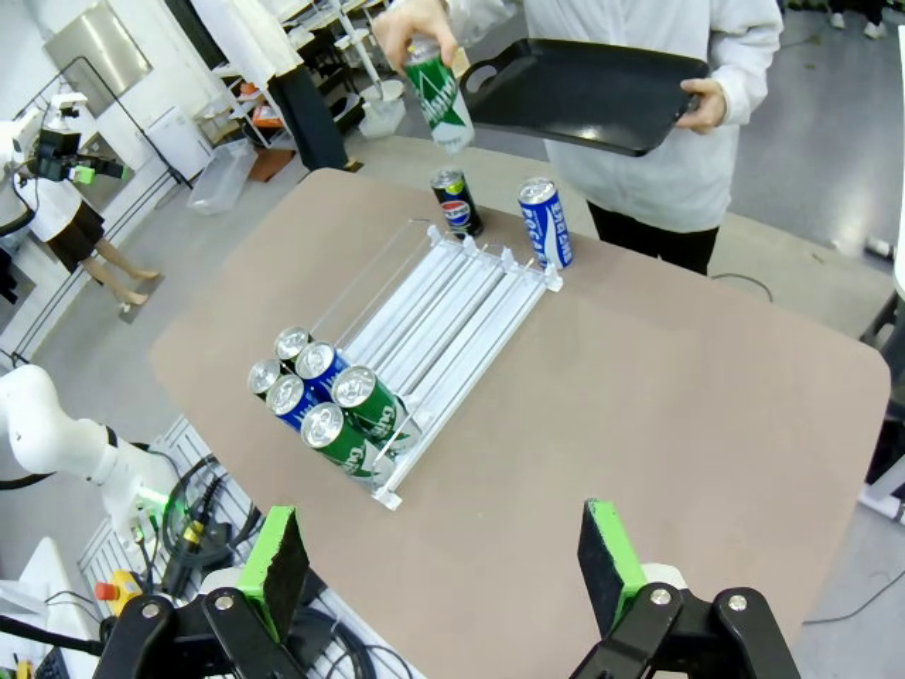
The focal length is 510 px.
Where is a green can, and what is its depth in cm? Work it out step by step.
Location: (365, 399)
Endpoints: (359, 426), (393, 394)
Size in pixels = √((393 - 359)² + (426 - 394)²) = 47 px
Real size ≈ 5.1 cm
Depth = focal length × real size / size in pixels = 510 × 5.1 / 47 = 55.3 cm
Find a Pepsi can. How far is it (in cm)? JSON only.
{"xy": [450, 187], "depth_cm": 72.5}
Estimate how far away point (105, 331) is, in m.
3.03
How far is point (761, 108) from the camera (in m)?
2.04
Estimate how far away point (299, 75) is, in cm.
220.1
